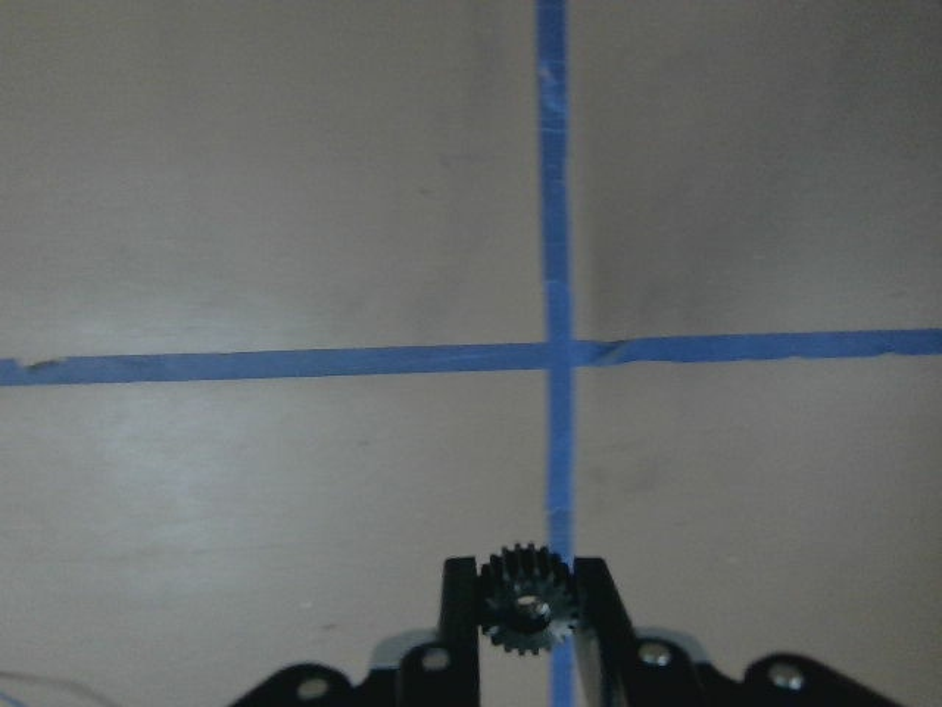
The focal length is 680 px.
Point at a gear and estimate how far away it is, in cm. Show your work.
Location: (527, 588)
Edges: (526, 547), (530, 651)
Size in pixels = sqrt((530 - 526)^2 + (651 - 547)^2) = 104 px
Actual size ≈ 2.2 cm
Depth = focal length * actual size / size in pixels = 680 * 2.2 / 104 = 14.4 cm
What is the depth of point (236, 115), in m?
0.22
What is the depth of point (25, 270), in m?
0.23
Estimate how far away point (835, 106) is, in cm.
23.1
